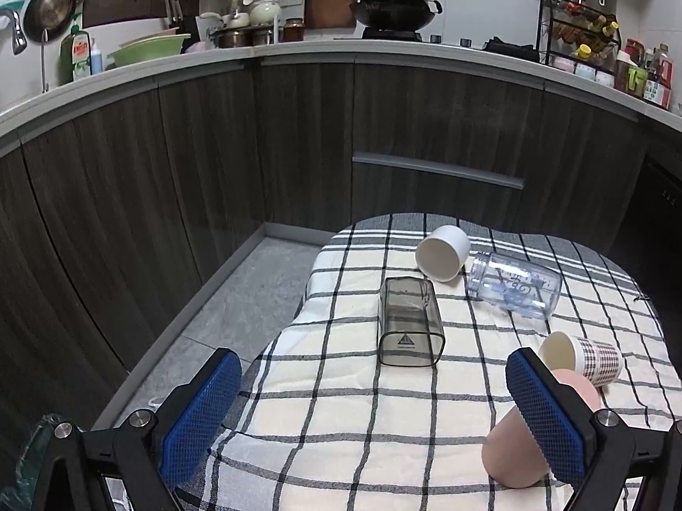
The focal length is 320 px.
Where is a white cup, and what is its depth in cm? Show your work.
Location: (443, 252)
Edges: (427, 236), (460, 269)
Span in the image = sqrt((460 - 427)^2 + (269 - 236)^2) = 47 px
True span ≈ 6.3 cm
Distance from the camera = focal length * true span / span in the image = 320 * 6.3 / 47 = 42.9 cm
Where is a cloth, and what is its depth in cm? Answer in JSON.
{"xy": [343, 465], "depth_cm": 23.7}
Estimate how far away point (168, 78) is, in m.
0.60
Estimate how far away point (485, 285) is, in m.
0.40
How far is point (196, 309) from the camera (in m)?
0.96
